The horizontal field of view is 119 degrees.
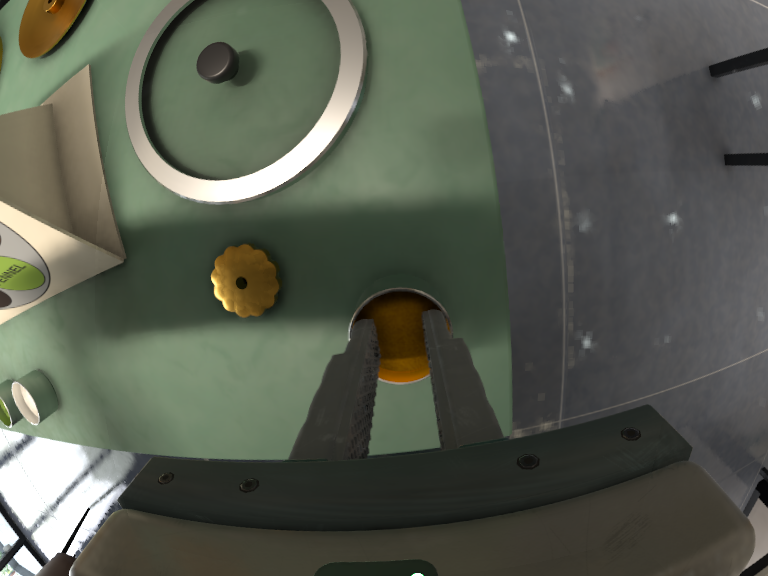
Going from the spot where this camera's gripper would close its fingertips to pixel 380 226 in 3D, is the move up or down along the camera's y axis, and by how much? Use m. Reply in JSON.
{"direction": "up", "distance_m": 0.068}

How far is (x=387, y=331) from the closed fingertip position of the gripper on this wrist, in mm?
10

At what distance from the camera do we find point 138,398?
29.4 centimetres

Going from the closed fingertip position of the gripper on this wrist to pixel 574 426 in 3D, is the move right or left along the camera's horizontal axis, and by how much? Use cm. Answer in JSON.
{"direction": "right", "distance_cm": 3.3}

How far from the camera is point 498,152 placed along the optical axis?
916 millimetres

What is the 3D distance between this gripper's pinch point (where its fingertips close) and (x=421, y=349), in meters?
0.02

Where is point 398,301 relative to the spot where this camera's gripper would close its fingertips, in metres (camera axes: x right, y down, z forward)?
(-0.001, -0.019, 0.002)

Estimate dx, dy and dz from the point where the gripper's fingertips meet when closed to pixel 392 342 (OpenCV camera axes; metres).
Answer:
(-0.005, 0.006, 0.008)

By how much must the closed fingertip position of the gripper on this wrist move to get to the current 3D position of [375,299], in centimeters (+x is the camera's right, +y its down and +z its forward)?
(-1.4, -2.0, 0.3)

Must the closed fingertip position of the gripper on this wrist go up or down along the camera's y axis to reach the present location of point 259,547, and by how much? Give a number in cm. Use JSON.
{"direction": "down", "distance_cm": 1.9}

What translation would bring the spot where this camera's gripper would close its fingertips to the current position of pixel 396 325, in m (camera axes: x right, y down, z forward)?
(-0.002, -0.005, 0.005)

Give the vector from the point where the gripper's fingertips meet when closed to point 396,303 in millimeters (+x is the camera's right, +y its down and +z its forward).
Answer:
(-2, -17, 2)

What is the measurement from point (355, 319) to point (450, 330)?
0.182ft

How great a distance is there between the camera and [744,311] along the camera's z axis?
987 mm

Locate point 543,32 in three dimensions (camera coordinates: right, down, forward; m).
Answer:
(0.461, -0.738, 0.816)

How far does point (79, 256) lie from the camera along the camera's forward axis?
0.22m

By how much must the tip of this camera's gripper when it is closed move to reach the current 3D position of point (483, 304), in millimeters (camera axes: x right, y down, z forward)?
(62, -14, 51)

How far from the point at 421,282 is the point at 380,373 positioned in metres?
0.06

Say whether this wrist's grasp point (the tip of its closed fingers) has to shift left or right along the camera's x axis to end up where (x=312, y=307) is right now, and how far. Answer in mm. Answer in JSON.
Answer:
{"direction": "left", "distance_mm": 61}

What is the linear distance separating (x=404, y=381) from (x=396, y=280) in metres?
0.06
